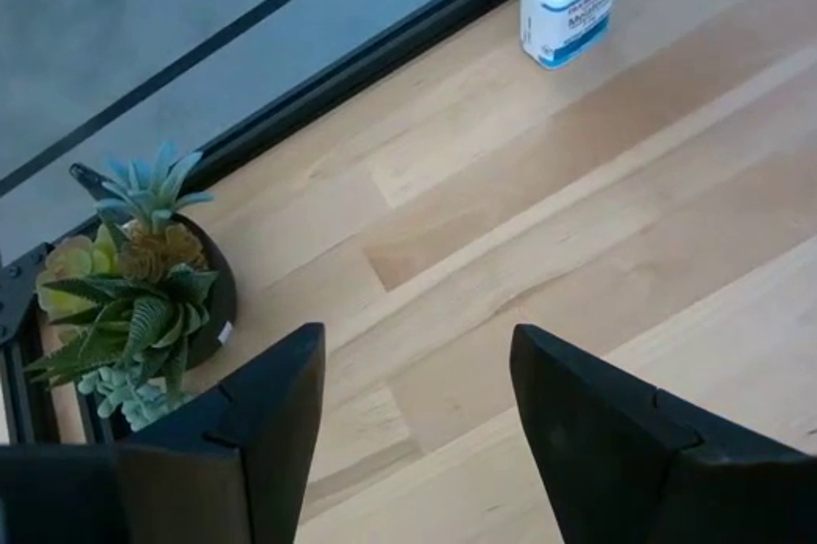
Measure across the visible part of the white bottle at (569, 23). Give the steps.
Physical span ~ 5.1 cm
Edges: (522, 23), (607, 23)
Apparent span = 607 - 522 = 85 px
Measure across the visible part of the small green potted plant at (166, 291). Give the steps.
Physical span ~ 11.2 cm
Edges: (50, 253), (235, 314)
Apparent span = sqrt((235 - 50)**2 + (314 - 253)**2) = 195 px
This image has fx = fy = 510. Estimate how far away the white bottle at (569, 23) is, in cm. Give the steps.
Distance from the camera = focal length * physical span / apparent span = 510 * 5.1 / 85 = 30.6 cm
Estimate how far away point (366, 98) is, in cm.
37.2
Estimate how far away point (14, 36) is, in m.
1.997
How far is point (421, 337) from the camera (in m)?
0.302
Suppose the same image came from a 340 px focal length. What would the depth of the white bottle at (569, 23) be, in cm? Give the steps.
Distance from the camera = focal length * physical span / apparent span = 340 * 5.1 / 85 = 20.4 cm
